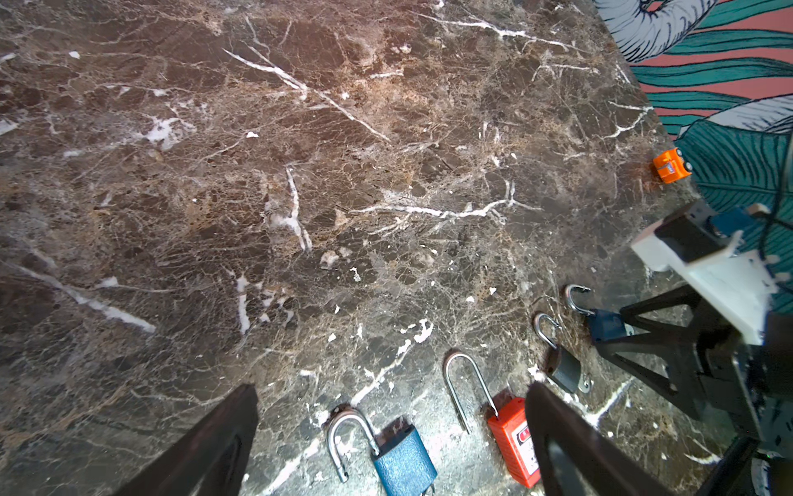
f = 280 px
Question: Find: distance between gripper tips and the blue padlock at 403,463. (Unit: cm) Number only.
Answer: 14.3

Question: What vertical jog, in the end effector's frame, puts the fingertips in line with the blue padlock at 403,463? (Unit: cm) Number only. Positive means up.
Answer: -13.4

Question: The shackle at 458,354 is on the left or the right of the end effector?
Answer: right

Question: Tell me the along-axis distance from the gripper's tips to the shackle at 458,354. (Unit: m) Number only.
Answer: 0.114

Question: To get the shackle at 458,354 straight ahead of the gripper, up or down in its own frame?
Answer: down

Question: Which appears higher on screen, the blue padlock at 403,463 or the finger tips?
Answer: the finger tips

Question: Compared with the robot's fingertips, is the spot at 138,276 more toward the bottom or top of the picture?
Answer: top

